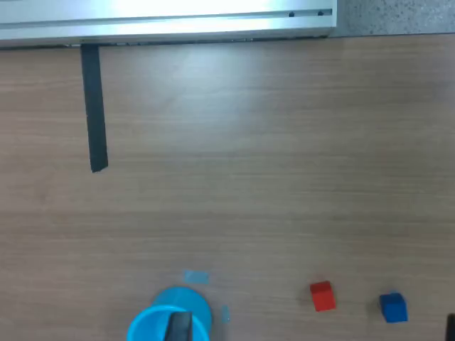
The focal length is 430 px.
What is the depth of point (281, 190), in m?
0.545
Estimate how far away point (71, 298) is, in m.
0.601
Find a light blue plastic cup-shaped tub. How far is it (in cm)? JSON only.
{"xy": [149, 326], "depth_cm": 57.3}
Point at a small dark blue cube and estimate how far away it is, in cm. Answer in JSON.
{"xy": [394, 309], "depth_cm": 52.7}
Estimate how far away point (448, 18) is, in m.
1.147
